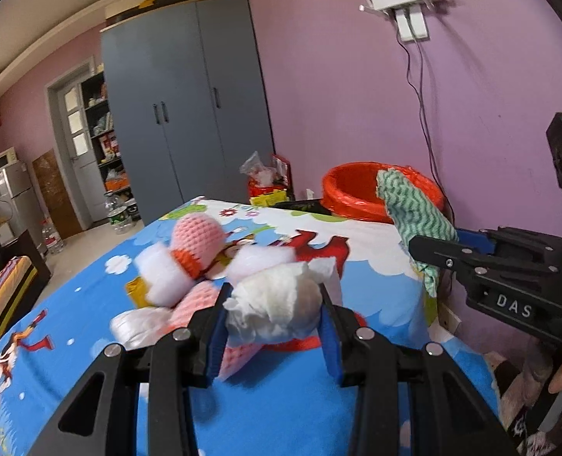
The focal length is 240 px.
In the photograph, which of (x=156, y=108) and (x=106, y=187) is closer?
(x=156, y=108)

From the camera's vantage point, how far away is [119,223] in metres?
2.03

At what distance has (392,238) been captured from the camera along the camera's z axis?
34.4 cm

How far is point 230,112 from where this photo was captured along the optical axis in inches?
64.11

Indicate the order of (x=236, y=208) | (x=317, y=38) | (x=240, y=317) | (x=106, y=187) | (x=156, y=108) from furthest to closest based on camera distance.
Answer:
1. (x=106, y=187)
2. (x=156, y=108)
3. (x=317, y=38)
4. (x=236, y=208)
5. (x=240, y=317)

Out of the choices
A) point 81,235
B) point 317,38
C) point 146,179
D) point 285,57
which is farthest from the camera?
point 81,235

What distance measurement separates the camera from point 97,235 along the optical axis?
2161 millimetres

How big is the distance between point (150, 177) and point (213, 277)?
1.67 metres

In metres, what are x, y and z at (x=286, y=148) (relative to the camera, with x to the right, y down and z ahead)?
(0.037, -0.554, 1.589)

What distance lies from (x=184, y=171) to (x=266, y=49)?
1.11m

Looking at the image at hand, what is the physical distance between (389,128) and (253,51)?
149.3 centimetres

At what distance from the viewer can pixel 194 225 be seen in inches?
13.24

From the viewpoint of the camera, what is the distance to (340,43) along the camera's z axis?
1.961 ft

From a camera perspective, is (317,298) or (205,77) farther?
(205,77)

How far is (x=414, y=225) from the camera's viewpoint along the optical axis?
151mm

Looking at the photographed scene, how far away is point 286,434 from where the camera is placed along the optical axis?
13.5 cm

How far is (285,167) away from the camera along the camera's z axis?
5.326 feet

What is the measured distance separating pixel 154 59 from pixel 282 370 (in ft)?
6.48

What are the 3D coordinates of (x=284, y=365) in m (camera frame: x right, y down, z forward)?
(0.004, 0.129, 0.196)

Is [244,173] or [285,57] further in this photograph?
[244,173]

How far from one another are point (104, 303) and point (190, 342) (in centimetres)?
35.4

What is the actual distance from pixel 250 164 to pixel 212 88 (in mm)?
672

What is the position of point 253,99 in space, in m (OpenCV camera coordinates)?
(-0.204, -0.995, 1.637)
